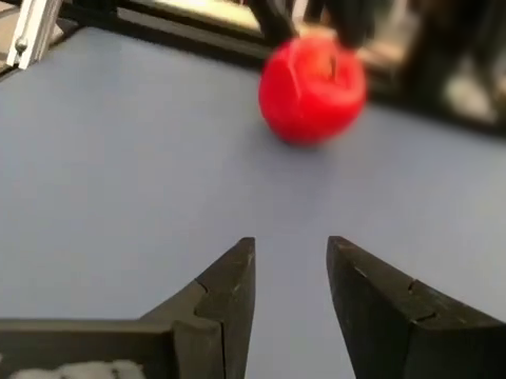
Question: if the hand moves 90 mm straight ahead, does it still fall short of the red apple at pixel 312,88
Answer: Yes.

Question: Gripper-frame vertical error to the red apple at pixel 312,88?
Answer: Up: 40 mm.

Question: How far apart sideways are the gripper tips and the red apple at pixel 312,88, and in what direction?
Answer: Right: 28 mm.

